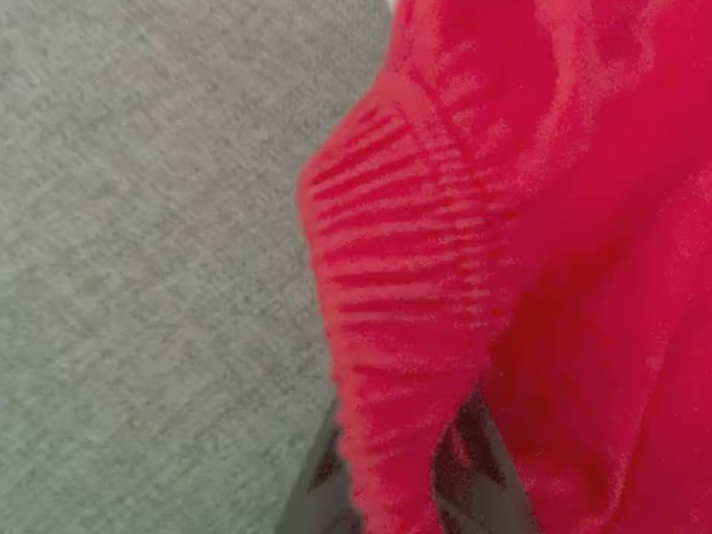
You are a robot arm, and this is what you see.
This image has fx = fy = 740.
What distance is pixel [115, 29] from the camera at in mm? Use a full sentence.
From where the picture was taken, pixel [115, 29] is about 132 mm away.
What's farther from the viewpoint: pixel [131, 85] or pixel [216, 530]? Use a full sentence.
Of the pair pixel [131, 85] and pixel [216, 530], the one farther out is pixel [131, 85].
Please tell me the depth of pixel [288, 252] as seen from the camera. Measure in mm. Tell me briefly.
The camera depth at pixel [288, 252] is 116 mm.
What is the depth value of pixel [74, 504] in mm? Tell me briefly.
The camera sees pixel [74, 504] at a depth of 103 mm.
